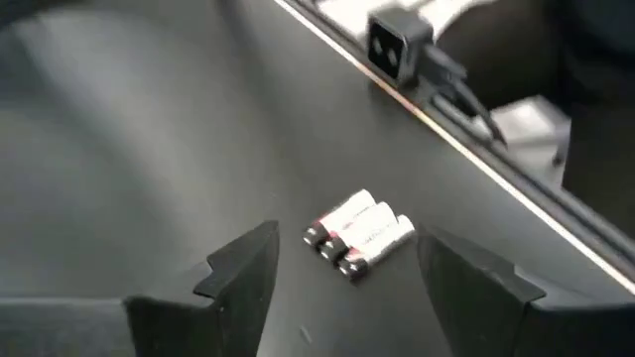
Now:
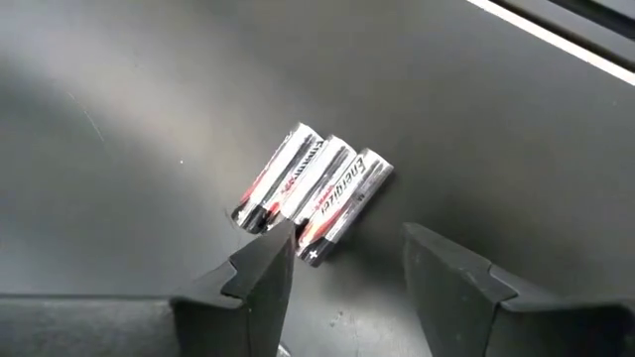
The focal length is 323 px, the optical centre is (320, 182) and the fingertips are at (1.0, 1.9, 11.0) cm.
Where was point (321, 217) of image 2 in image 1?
[363, 247]
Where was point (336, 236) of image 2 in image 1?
[372, 261]
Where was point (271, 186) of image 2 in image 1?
[334, 220]
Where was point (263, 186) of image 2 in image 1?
[329, 218]
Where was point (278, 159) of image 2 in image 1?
[344, 205]
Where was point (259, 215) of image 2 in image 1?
[322, 235]
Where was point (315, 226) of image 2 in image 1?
[358, 251]
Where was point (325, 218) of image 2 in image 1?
[365, 248]
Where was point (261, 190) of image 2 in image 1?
[327, 220]
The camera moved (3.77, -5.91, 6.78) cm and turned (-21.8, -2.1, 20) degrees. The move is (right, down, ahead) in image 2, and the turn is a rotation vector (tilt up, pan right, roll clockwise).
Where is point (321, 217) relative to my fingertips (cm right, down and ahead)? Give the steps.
Same point in image 1: (363, 247)
Lens distortion: small
With the camera's turn undone = (363, 247) rotated by (21.8, 2.1, -20) degrees = (374, 104)
Parallax in y = 104 − 217 = -113 px
Pixels from centre = 104 − 182 = -78 px
Depth = (focal length × move down − pixels from centre × move ahead) ÷ parallax = (323 × (-5.91) − (-78) × 6.78) ÷ (-113) = (-1908.93 − (-528.84)) ÷ (-113) = -1380.09 ÷ (-113) = 12.2 cm
Right of the camera = (x − centre x) × depth ÷ focal length = (321 − 320) × 12.2 ÷ 323 = 0.0 cm
Down from the camera = (y − centre y) × depth ÷ focal length = (217 − 182) × 12.2 ÷ 323 = 1.3 cm
Offset = (right, down, depth) − fingertips = (0.0, 1.3, 12.2) − (1.0, 1.9, 11.0) = (-1.0, -0.6, 1.2) cm
Between the fingers? maybe
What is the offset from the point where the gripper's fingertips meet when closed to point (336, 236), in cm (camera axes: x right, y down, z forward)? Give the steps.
Same point in image 1: (372, 261)
Lens distortion: small
With the camera's turn undone = (372, 261) rotated by (21.8, 2.1, -20) degrees = (386, 114)
Parallax in y = 114 − 236 = -122 px
Pixels from centre = 114 − 182 = -68 px
Depth = (focal length × move down − pixels from centre × move ahead) ÷ parallax = (323 × (-5.91) − (-68) × 6.78) ÷ (-122) = (-1908.93 − (-461.04)) ÷ (-122) = -1447.89 ÷ (-122) = 11.9 cm
Right of the camera = (x − centre x) × depth ÷ focal length = (336 − 320) × 11.9 ÷ 323 = 0.6 cm
Down from the camera = (y − centre y) × depth ÷ focal length = (236 − 182) × 11.9 ÷ 323 = 2.0 cm
Offset = (right, down, depth) − fingertips = (0.6, 2.0, 11.9) − (1.0, 1.9, 11.0) = (-0.4, 0.1, 0.9) cm
Between the fingers? maybe
